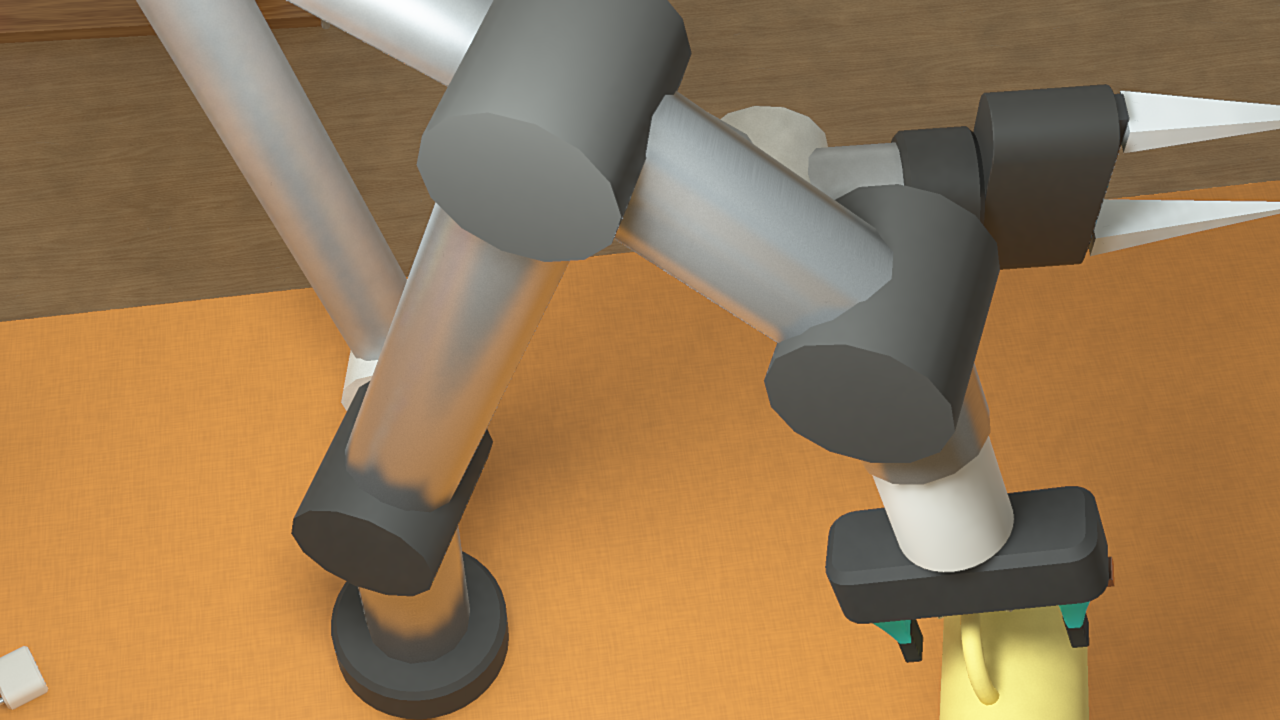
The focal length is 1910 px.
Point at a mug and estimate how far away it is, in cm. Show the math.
Position in the image: (1012, 667)
Opposite edges: (942, 663), (1087, 663)
Size in the image = 1087 - 942 = 145 px
True size ~ 7.4 cm
Distance = focal length * true size / size in the image = 1910 * 7.4 / 145 = 97.5 cm
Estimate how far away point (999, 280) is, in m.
1.379
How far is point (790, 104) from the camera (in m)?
2.295
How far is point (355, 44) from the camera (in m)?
2.347
